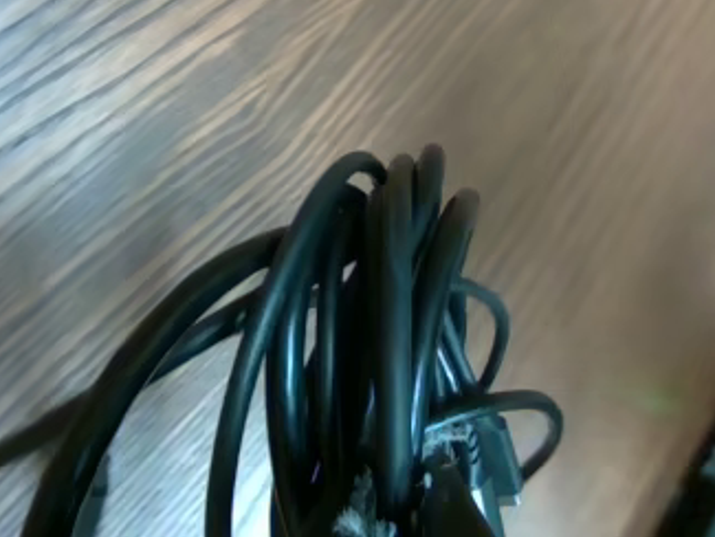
What's the camera's distance to the spot at (500, 373)? Roughly is fine. Don't use digits. three hundred one millimetres
what is distance of the spot at (566, 421) to the camera
Roughly is fine. Don't use digits. three hundred twenty-four millimetres
Where along the depth axis is the spot at (405, 113), counting from the camera? Roughly is fine. Don't use digits. two hundred sixty-nine millimetres
Depth of the spot at (656, 36) from the viewer? Roughly is fine. Don't use digits. three hundred forty-one millimetres
